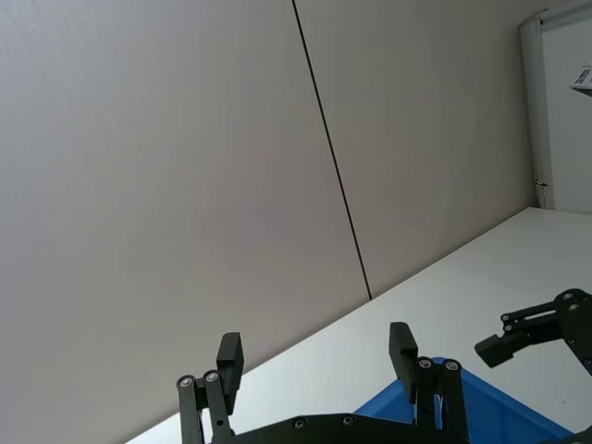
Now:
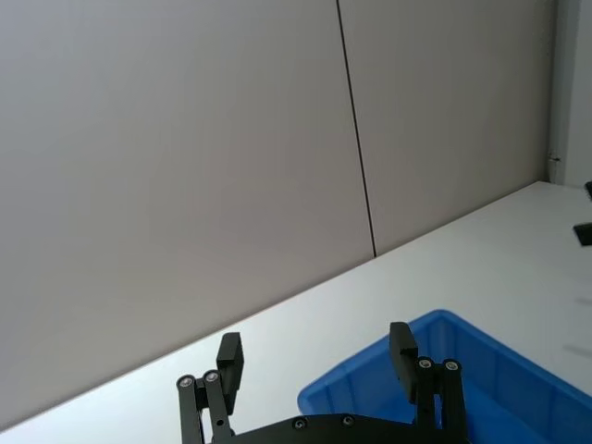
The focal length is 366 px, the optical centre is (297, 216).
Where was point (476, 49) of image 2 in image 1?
[449, 86]
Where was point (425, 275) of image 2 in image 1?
[423, 316]
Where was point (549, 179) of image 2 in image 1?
[539, 205]
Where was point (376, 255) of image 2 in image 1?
[371, 298]
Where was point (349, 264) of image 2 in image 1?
[344, 309]
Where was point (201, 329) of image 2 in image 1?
hidden
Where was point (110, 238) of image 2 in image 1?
[92, 304]
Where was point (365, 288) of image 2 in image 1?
[362, 334]
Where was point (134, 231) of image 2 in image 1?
[117, 295]
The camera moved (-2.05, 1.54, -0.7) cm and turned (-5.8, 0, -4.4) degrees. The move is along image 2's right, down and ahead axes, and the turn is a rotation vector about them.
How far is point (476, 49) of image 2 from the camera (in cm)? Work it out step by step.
Same point in image 1: (449, 86)
Lens distortion: small
With the camera's turn undone = (449, 86) rotated by (5.8, 0, 4.4) degrees = (467, 55)
Shift in x = 467 - 476 = -9 px, too small to triangulate
Estimated depth ≈ 60.4 cm
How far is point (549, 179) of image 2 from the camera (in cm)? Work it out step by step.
Same point in image 1: (539, 205)
Lens distortion: small
With the camera's turn undone = (539, 205) rotated by (5.8, 0, 4.4) degrees = (542, 187)
Shift in y = 187 - 179 = 8 px, too small to triangulate
Estimated depth ≈ 74.3 cm
